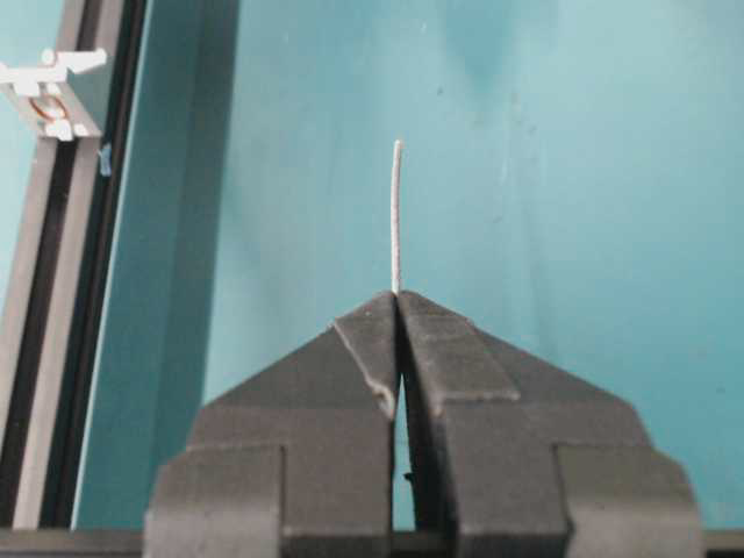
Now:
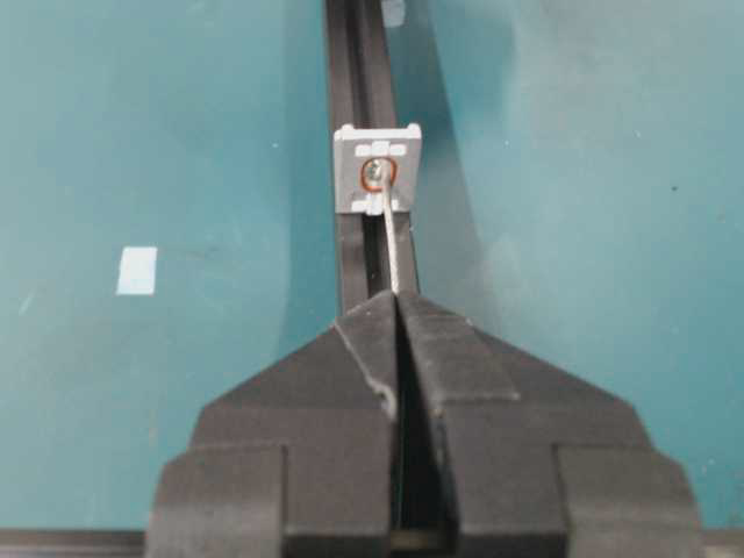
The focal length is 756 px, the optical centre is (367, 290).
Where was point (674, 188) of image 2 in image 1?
[437, 94]
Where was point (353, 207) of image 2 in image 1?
[48, 132]
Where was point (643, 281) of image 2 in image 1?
[371, 192]
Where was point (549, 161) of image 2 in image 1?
[320, 61]
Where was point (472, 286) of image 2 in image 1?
[208, 193]
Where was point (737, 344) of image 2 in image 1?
[440, 258]
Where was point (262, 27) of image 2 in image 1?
out of view
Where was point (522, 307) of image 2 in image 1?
[249, 215]
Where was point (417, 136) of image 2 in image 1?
[62, 80]
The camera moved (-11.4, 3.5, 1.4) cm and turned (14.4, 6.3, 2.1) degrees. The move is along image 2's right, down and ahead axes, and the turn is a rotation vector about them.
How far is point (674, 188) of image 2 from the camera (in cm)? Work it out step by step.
Same point in image 1: (437, 94)
Lens distortion: small
Corrected for the turn = (437, 94) rotated by (-14.4, -6.3, -2.1) degrees = (349, 288)
Parallax in x = 349 - 674 = -325 px
Pixels from centre = 349 - 367 = -18 px
Depth = (focal length * move right - pixels from centre * move ahead) / parallax = (756 * (-11.4) - (-18) * 1.4) / (-325) = (-8618.4 - (-25.2)) / (-325) = -8593.2 / (-325) = 26.4 cm
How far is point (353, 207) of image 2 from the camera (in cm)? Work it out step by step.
Same point in image 1: (48, 132)
Lens distortion: small
Corrected for the turn = (48, 132) rotated by (-14.4, -6.3, -2.1) degrees = (-50, 335)
Parallax in x = -50 - 353 = -403 px
Pixels from centre = -50 - 367 = -417 px
Depth = (focal length * move right - pixels from centre * move ahead) / parallax = (756 * (-11.4) - (-417) * 1.4) / (-403) = (-8618.4 - (-583.8)) / (-403) = -8034.6 / (-403) = 19.9 cm
